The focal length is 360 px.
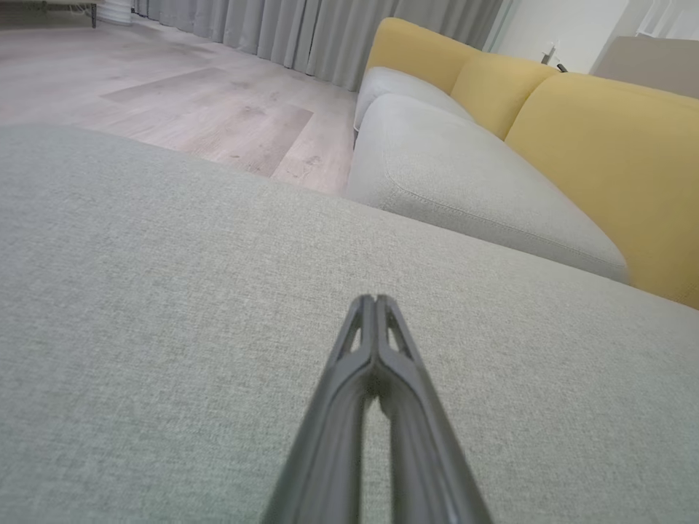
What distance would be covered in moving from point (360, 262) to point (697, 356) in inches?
13.89

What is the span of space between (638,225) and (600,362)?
2.222 feet

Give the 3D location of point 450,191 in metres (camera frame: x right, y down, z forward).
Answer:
(0.179, -0.125, 0.625)

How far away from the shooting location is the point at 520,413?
0.632 ft

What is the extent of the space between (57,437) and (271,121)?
1874 millimetres

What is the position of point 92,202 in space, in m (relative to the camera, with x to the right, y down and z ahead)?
(-0.174, -0.040, 0.249)

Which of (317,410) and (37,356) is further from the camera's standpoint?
(37,356)

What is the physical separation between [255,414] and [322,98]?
9.352ft

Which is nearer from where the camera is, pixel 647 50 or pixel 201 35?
pixel 647 50

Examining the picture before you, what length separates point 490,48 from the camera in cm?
298.0

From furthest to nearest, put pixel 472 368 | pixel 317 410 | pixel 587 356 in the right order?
pixel 587 356 → pixel 472 368 → pixel 317 410

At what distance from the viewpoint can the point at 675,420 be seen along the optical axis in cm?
22.3

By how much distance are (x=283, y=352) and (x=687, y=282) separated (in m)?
0.801

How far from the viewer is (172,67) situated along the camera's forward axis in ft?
6.851

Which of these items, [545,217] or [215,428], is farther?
[545,217]

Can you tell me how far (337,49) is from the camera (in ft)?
10.670

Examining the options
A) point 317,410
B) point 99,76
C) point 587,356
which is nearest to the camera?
point 317,410

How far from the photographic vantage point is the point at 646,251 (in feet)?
2.286

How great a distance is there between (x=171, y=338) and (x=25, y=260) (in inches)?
3.68

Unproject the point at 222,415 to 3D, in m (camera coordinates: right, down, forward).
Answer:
(-0.054, 0.065, 0.150)

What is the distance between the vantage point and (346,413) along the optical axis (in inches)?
2.57

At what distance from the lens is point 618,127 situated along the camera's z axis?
0.888 meters

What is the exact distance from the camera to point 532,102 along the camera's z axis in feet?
4.584
